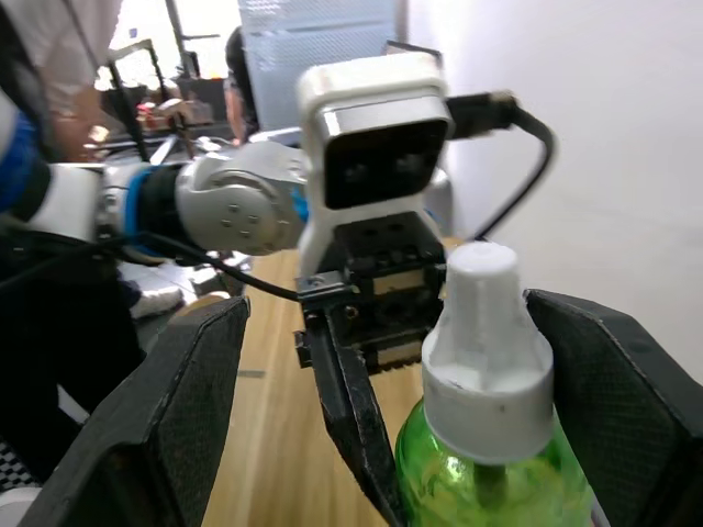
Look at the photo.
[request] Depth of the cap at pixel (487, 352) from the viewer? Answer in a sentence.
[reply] The camera is separated from the cap at pixel (487, 352) by 80 millimetres.
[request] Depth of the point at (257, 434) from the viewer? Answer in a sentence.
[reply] The camera is separated from the point at (257, 434) by 379 millimetres.
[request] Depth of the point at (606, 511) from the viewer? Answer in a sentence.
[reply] The camera is separated from the point at (606, 511) by 72 millimetres.
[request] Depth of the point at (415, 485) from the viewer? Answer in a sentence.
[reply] The camera is separated from the point at (415, 485) by 95 millimetres.
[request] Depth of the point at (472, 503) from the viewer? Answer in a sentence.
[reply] The camera is separated from the point at (472, 503) by 86 millimetres.
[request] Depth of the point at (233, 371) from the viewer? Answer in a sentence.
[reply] The camera is separated from the point at (233, 371) by 93 millimetres.
